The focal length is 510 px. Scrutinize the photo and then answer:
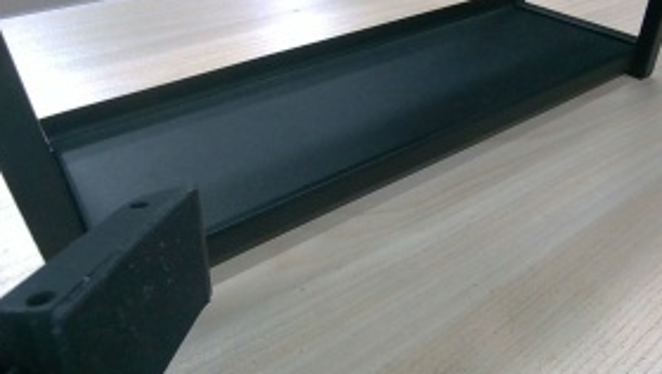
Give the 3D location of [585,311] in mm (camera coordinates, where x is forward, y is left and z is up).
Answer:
(143, -74, -36)

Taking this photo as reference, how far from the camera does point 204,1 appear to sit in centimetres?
38.6

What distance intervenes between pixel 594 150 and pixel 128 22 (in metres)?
0.303

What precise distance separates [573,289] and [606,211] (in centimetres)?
4.3

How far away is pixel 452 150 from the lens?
21.1cm

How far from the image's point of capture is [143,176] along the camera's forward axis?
197 millimetres

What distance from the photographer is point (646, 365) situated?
12.8 centimetres

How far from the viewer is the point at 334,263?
0.548 ft

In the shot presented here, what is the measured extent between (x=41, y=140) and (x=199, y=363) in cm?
6.7

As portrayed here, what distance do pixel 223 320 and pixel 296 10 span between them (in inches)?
10.50

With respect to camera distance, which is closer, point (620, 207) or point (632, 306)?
point (632, 306)

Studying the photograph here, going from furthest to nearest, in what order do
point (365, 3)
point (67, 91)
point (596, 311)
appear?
point (365, 3), point (67, 91), point (596, 311)

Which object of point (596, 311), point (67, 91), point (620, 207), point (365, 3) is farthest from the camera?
point (365, 3)

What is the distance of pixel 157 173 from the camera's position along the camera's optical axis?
0.197m

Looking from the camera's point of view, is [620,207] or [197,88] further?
[197,88]

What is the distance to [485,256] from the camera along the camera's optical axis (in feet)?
0.538

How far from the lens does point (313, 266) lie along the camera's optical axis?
0.546 ft

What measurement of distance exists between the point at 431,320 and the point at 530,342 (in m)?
0.028

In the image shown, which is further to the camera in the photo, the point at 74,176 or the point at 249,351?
the point at 74,176

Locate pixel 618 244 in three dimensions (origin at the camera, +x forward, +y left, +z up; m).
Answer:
(0.163, -0.097, -0.020)

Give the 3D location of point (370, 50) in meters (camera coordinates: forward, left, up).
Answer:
(0.275, -0.022, 0.074)

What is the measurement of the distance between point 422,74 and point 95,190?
5.99 inches

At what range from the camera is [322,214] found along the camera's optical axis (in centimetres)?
18.5
